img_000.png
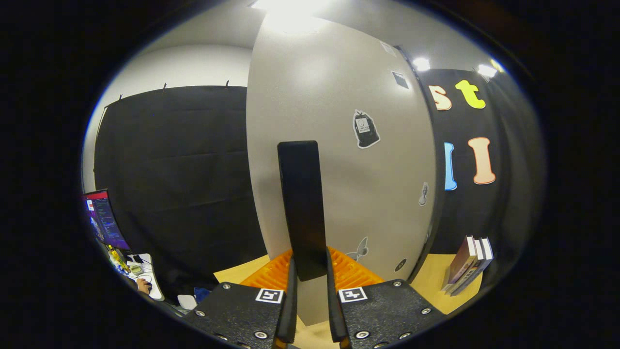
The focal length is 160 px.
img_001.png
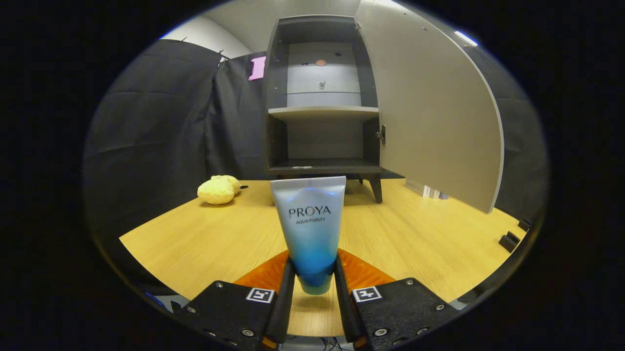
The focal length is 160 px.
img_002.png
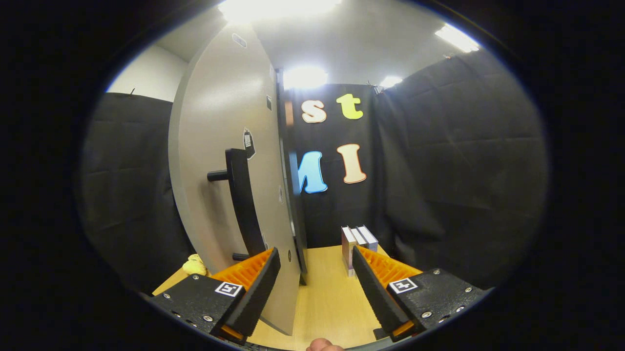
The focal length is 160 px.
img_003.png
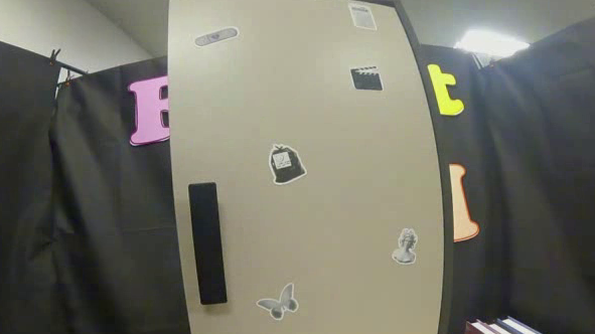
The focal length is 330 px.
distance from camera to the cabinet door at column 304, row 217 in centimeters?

Roughly 36.2 cm.

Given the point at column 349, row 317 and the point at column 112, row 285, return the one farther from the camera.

The point at column 112, row 285.

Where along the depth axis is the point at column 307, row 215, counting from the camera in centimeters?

Roughly 36.4 cm.

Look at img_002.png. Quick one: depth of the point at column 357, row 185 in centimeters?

Roughly 114.3 cm.

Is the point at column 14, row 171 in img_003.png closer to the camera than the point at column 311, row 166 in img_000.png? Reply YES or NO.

NO.

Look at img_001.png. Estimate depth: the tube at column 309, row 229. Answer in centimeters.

Roughly 9.6 cm.

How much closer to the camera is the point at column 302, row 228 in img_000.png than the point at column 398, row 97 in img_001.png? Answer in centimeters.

16.6 cm.

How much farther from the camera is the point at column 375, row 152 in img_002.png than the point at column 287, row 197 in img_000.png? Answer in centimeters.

104.3 cm.

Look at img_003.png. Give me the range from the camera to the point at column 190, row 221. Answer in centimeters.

Roughly 32.6 cm.

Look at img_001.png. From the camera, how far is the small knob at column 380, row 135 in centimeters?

Roughly 42.0 cm.

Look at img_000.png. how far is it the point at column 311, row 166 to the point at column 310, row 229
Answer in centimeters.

Roughly 5.5 cm.

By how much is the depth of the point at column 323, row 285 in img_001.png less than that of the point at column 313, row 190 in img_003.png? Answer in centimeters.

25.6 cm.

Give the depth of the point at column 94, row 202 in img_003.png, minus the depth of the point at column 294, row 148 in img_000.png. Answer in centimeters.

83.3 cm.

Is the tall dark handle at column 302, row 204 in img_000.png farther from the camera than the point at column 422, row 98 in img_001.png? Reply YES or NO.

NO.

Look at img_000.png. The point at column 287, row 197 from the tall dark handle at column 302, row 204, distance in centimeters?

Roughly 1.3 cm.

